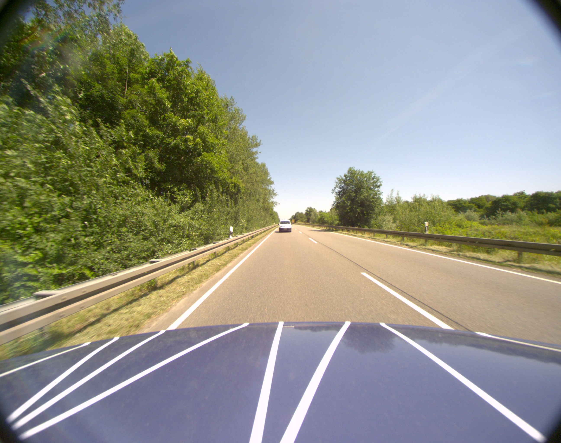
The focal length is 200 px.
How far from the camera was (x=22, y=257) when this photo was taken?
12.7 feet

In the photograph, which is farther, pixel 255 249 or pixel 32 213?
pixel 255 249

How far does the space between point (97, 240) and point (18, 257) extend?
2568mm

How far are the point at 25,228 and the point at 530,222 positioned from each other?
91.0 metres

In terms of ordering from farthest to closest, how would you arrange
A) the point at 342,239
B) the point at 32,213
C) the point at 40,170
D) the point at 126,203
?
the point at 342,239, the point at 126,203, the point at 40,170, the point at 32,213

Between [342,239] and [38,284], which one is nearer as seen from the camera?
[38,284]

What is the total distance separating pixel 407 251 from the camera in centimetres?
973

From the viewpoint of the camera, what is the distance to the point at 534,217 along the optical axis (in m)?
56.8

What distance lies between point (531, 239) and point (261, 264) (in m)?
25.8

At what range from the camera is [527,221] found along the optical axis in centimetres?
5506

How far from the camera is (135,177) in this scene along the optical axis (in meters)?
9.86

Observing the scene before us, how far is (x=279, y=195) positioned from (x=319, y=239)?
43181 mm

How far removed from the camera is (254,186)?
26.6 m

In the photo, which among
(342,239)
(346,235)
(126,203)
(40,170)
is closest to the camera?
(40,170)

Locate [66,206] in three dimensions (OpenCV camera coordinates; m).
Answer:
(-5.09, -0.42, 4.65)

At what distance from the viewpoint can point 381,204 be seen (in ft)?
87.3

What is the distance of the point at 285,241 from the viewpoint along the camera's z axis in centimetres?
1566

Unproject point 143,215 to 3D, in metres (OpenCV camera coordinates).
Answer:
(-4.76, -0.27, 6.77)

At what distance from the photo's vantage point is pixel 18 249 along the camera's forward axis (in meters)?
3.75

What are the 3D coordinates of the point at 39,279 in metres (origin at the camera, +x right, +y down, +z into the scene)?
(-4.72, 1.09, 3.84)

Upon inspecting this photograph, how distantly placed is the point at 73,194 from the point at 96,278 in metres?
2.54

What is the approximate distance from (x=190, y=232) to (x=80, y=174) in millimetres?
4738

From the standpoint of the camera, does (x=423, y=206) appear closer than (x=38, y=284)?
No
